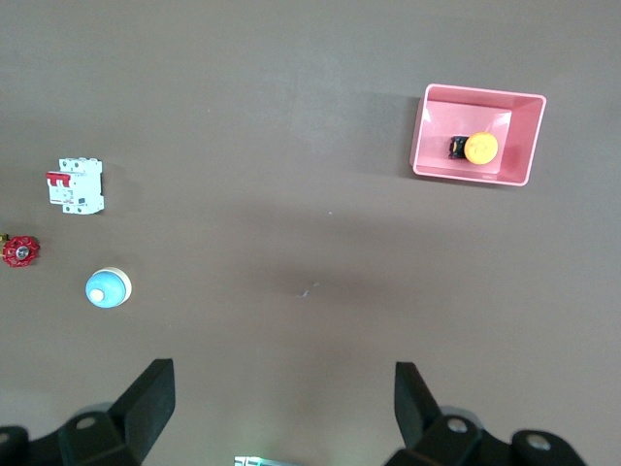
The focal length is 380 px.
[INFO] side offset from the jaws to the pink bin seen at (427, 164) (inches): right 7.0
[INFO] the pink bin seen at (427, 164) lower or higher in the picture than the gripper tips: higher
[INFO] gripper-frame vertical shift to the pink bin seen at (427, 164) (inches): up 4.6
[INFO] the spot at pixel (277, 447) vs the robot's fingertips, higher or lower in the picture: lower
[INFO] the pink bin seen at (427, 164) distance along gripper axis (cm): 38.9
